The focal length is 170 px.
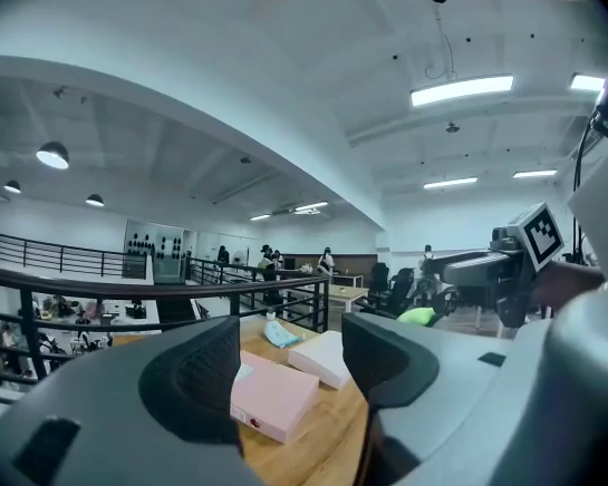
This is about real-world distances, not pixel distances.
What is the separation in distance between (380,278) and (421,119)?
4.14m

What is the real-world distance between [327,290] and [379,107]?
2971 mm

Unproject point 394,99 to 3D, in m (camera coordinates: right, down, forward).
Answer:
(1.473, -2.223, 1.994)

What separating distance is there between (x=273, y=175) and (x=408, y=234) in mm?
4237

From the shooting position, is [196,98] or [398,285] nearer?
[196,98]

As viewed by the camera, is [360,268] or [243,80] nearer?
[243,80]

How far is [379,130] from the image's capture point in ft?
8.33

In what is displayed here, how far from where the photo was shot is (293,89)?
5.553 ft

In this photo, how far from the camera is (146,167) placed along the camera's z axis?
3476mm

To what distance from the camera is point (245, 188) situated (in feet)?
16.32

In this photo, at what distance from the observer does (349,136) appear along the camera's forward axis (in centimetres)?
280.6

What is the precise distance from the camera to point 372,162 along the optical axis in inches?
143.43

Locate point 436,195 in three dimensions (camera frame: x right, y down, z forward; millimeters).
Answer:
(3904, -1333, 4187)

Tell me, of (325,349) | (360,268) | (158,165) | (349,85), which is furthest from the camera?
(360,268)

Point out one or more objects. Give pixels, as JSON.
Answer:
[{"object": "pink box file", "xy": [273, 397]}]

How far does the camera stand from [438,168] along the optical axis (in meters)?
3.49

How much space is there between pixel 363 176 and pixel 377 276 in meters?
3.03

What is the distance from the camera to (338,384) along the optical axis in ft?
1.54
